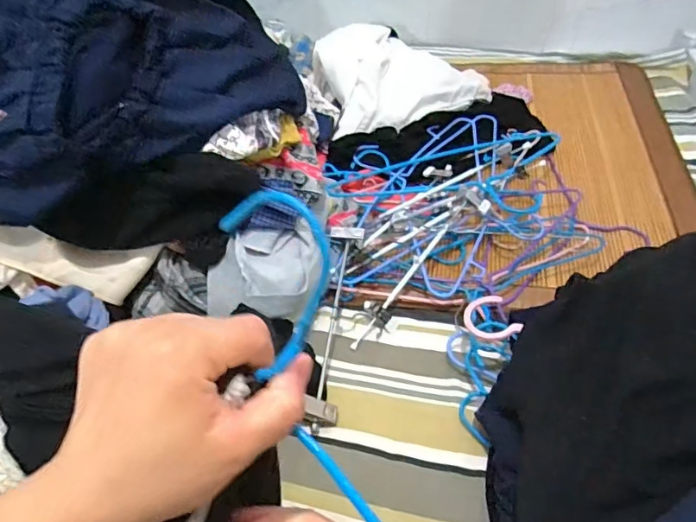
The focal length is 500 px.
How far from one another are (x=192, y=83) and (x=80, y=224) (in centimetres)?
22.3

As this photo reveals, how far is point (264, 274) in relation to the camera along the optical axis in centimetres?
65.7

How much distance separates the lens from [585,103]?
1.11m

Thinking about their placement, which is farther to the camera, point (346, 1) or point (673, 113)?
point (346, 1)

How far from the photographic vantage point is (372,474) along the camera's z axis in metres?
0.62

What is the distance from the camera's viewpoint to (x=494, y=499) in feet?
1.63

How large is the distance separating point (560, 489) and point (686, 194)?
0.65 m

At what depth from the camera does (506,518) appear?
0.47 m

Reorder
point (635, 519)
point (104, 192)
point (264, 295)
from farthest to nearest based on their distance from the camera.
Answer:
point (264, 295)
point (104, 192)
point (635, 519)

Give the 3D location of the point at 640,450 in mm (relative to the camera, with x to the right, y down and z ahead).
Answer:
(259, 168, 441)

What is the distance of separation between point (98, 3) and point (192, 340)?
0.51 m

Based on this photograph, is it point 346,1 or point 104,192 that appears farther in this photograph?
point 346,1

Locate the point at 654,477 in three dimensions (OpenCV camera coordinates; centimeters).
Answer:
(26.1, 18.4, 42.3)

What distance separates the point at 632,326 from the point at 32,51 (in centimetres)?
69.0

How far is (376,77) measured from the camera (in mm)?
951

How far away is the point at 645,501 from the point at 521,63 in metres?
1.09

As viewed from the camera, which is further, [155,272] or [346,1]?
[346,1]

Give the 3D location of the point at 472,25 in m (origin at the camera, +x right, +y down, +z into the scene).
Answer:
(0.360, -0.678, 1.435)

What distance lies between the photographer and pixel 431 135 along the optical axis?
0.92 metres

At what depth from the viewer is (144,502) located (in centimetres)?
20.3

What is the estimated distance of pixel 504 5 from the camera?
1.41 meters

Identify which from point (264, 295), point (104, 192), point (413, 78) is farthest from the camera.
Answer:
point (413, 78)

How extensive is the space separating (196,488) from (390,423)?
0.42 m
